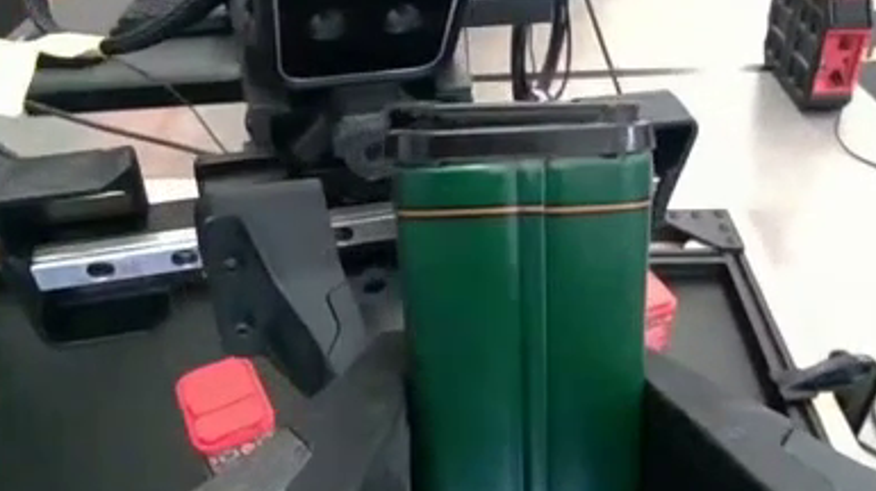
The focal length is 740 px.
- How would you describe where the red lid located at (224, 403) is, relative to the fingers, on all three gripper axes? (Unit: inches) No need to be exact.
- left: 6 inches / down: 8 inches / forward: 11 inches
